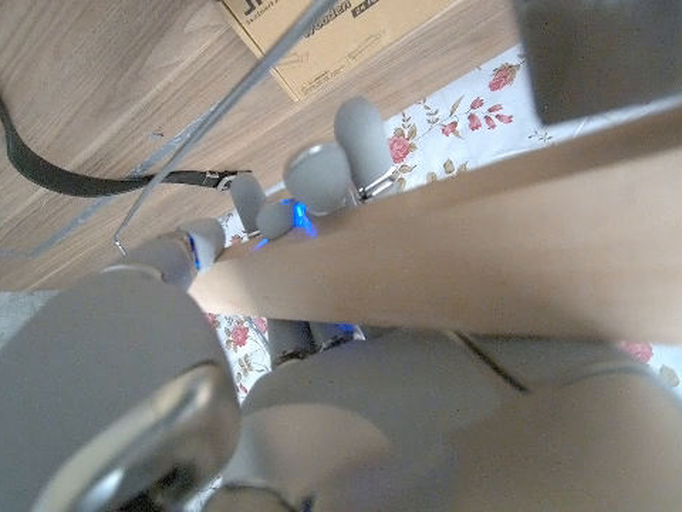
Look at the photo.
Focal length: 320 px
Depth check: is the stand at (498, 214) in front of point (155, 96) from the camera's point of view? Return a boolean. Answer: True
